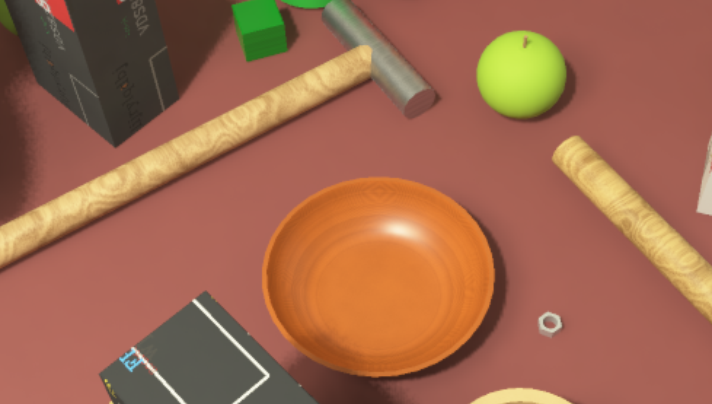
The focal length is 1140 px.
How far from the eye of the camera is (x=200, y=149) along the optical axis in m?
0.771

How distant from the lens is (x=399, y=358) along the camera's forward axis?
2.257 ft

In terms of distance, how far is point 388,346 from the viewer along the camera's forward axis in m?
0.700

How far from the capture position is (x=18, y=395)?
0.694m

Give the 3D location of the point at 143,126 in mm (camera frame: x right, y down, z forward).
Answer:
(-152, -54, 810)

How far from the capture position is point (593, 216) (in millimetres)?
753

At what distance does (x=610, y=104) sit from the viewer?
807mm

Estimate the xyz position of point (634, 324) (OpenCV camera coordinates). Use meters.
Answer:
(0.171, 0.075, 0.707)

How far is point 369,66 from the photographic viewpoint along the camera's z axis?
0.810m

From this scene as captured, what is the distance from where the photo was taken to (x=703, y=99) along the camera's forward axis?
31.74 inches

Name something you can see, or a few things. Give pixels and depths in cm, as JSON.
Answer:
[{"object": "hammer", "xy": [214, 139], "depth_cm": 77.4}, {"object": "bowl", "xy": [377, 276], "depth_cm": 72.8}]
